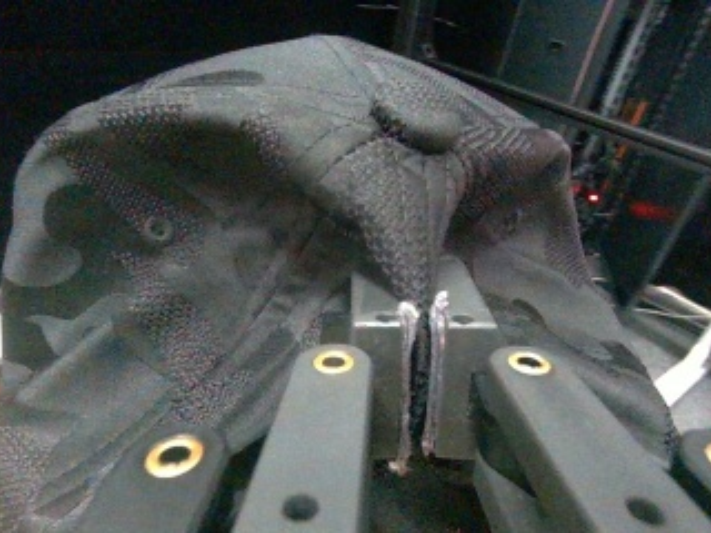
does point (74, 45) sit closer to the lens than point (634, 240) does Yes
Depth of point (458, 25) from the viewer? 1.41 m
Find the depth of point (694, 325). 1.76 m
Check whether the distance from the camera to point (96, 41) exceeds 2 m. No
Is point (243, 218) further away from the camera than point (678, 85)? No
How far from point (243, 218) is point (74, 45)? 1.01 m
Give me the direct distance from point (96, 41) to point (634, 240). 1.65 m
